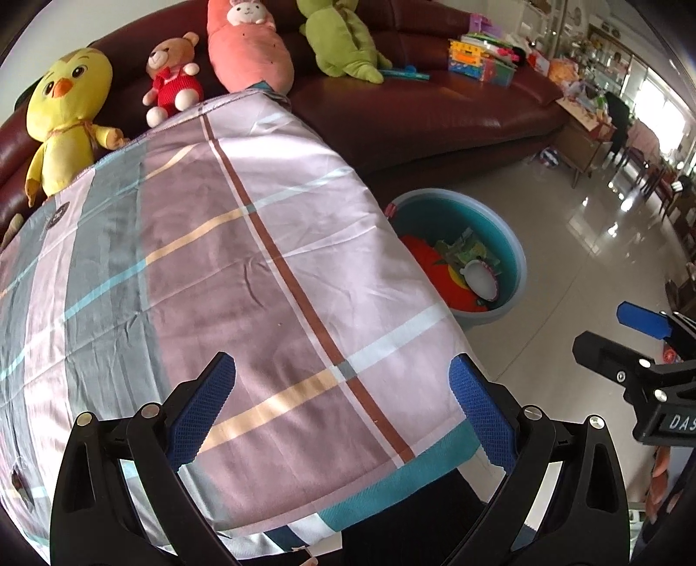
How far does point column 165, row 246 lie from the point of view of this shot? Roughly 25.9 centimetres.
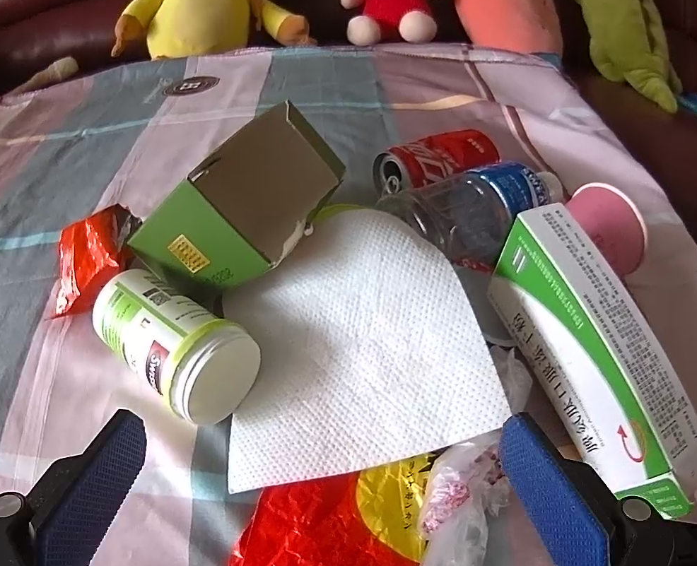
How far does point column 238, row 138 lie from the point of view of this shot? Roughly 20.6 centimetres.
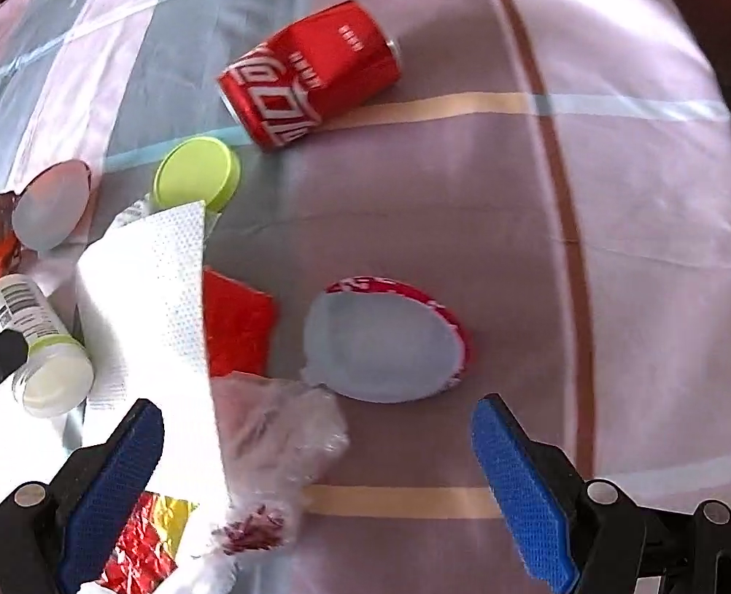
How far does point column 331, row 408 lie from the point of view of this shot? Roughly 19.3 centimetres.
